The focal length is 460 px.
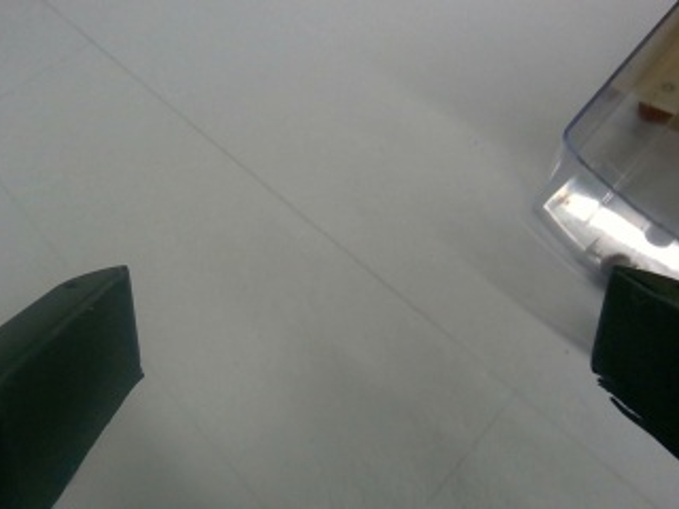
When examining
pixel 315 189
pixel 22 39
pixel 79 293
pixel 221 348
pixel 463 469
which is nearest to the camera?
pixel 79 293

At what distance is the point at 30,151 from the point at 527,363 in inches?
10.22

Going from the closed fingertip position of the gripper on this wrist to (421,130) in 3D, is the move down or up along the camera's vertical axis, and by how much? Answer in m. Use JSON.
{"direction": "up", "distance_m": 0.069}

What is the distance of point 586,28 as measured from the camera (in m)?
0.265

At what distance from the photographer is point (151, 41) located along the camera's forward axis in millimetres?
272

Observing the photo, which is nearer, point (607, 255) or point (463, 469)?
point (463, 469)

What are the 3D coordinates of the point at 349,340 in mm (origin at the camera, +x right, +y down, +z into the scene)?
(4, 34, 184)

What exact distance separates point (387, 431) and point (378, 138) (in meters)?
0.138

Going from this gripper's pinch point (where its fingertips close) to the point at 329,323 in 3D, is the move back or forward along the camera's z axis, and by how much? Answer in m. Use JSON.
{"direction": "forward", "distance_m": 0.075}

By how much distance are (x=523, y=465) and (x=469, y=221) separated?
99 mm

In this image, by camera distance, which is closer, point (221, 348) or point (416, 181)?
point (221, 348)

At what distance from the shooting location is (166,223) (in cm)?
21.2

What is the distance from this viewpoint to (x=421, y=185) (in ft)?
0.713

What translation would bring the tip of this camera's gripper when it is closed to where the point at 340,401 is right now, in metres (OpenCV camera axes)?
(-0.004, 0.049, 0.060)

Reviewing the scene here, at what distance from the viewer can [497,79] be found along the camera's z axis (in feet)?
0.813

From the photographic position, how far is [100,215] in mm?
216

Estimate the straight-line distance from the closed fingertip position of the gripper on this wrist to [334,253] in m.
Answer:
0.090

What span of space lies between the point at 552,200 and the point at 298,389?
0.459 ft

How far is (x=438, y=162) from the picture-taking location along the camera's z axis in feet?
0.733

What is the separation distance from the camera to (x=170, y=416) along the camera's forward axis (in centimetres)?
17.2

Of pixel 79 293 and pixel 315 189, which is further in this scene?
pixel 315 189

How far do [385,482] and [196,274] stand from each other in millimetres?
112

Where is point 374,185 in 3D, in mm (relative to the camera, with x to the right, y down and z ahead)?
(16, -32, 218)

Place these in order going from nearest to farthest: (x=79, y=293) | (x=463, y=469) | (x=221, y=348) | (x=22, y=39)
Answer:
(x=79, y=293) → (x=463, y=469) → (x=221, y=348) → (x=22, y=39)

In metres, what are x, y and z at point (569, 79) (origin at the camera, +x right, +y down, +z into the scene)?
(0.121, -0.092, 0.246)

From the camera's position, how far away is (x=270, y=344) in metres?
0.184

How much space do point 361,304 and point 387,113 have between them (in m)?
0.107
